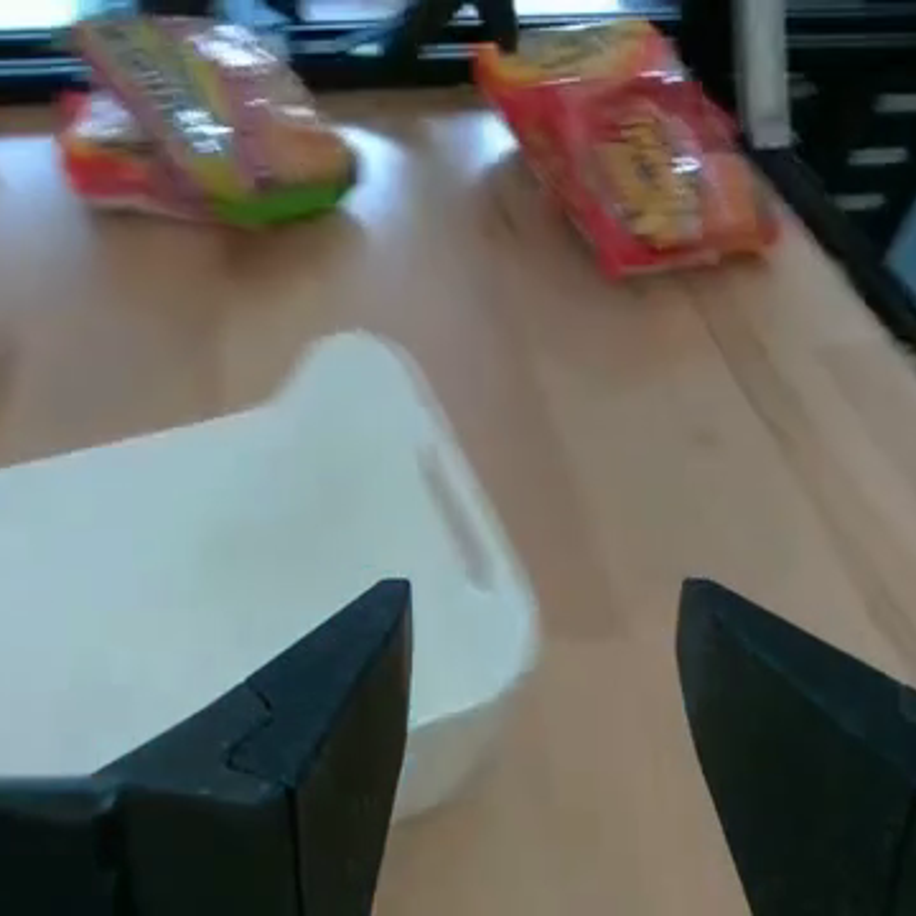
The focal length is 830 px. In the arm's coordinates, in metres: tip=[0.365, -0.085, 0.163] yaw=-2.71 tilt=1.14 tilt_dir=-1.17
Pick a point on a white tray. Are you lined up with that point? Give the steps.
White tray: pixel (77, 586)
Spot straight below the gripper: below the image
Gap right in the image ≈ -0.144 m
Gap up in the image ≈ 0.118 m
Image right, in the arm's axes = (cos(yaw), sin(yaw)) = (cos(-2.71), sin(-2.71)) = (-0.908, -0.418)
Image up, in the arm's axes = (-sin(yaw), cos(yaw)) = (0.418, -0.908)
Move = gap right * image right + gap up * image up = -0.144 * (-0.908, -0.418) + 0.118 * (0.418, -0.908) = (0.180, -0.047) m
Target = tip + move = (0.365, -0.085) + (0.180, -0.047) = (0.545, -0.132) m
Distance to move = sqrt(0.180^2 + (-0.047)^2) = 0.186 m
Lined up (within 0.02 m)? 0.186 >= 0.02, so no
